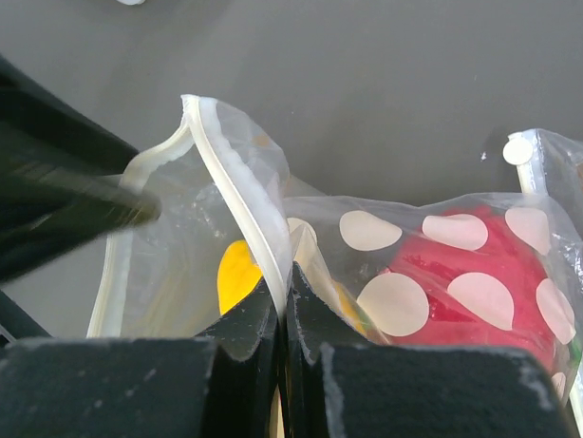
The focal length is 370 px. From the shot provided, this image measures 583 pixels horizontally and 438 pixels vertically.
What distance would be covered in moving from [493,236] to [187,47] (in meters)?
0.29

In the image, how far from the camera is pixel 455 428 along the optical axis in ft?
0.10

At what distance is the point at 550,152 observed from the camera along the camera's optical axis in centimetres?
20.6

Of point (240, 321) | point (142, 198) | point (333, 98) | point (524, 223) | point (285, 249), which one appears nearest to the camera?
point (240, 321)

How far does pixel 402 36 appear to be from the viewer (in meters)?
0.28

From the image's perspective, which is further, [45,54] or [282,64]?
[45,54]

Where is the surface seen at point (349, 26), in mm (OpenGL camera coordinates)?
(47, 155, -297)

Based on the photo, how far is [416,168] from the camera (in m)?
0.27

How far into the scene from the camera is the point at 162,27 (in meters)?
0.35

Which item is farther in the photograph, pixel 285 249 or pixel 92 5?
pixel 92 5

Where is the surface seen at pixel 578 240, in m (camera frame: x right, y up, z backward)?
(0.154, -0.012, -0.197)

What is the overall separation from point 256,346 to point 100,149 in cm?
15.8

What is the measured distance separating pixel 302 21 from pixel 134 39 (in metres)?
0.17

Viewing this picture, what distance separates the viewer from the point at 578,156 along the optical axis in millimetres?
196

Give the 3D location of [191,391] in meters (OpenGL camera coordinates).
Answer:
(-0.008, -0.014, -0.031)

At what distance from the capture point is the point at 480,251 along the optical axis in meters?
0.19

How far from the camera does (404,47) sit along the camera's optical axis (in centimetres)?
28.3

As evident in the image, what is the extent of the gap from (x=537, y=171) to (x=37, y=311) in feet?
1.33

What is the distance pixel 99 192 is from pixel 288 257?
8.8cm

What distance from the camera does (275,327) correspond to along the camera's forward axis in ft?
0.29

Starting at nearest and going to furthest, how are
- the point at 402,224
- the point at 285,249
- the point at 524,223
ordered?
the point at 285,249, the point at 524,223, the point at 402,224

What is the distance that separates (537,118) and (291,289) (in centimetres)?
23.7

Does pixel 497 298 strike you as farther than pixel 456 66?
No
